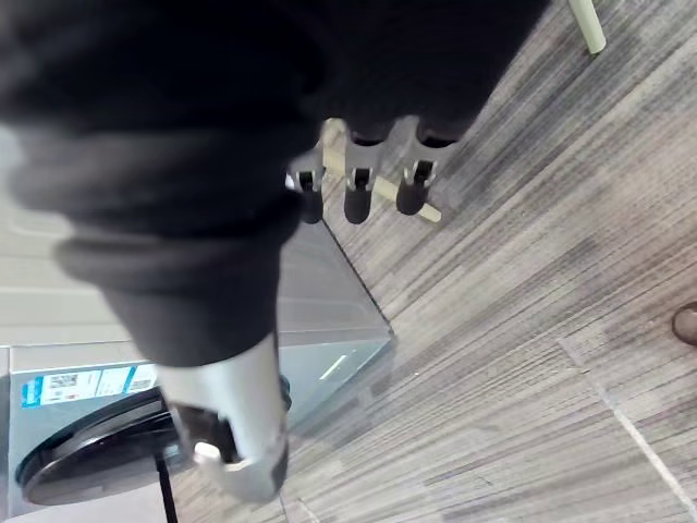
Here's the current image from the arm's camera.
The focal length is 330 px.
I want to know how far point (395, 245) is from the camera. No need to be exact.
approximately 79 cm
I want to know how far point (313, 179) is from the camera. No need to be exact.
approximately 14 cm
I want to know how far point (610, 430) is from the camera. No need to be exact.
approximately 50 cm
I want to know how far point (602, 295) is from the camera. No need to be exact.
approximately 52 cm
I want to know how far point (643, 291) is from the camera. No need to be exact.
approximately 48 cm
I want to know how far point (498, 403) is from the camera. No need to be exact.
approximately 61 cm
